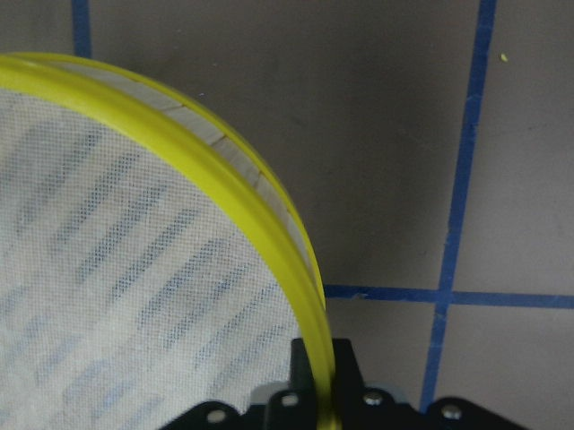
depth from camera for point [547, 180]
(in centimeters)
Roughly 27.1 cm

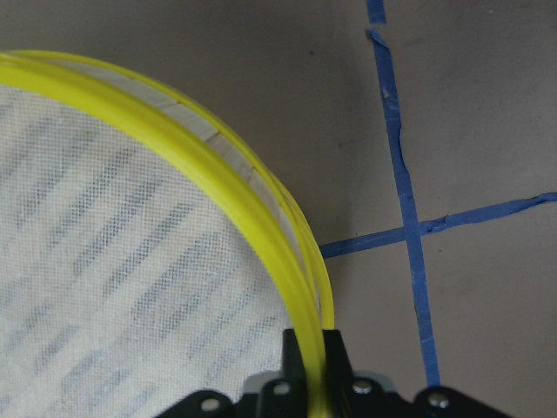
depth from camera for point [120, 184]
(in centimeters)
Roughly 14.8 cm

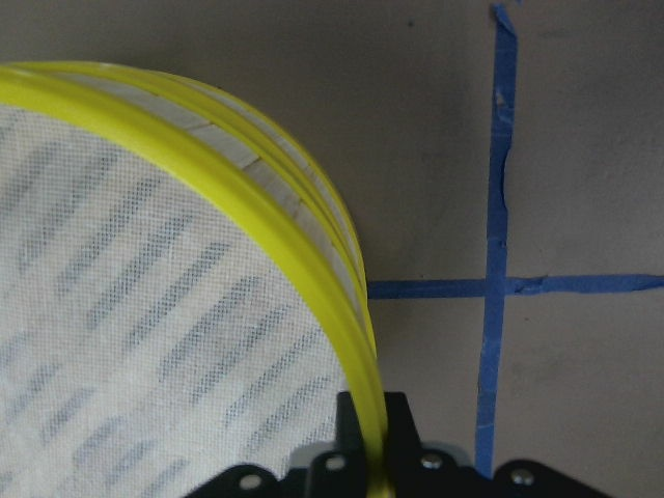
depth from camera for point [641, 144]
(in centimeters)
Roughly 22.5 cm

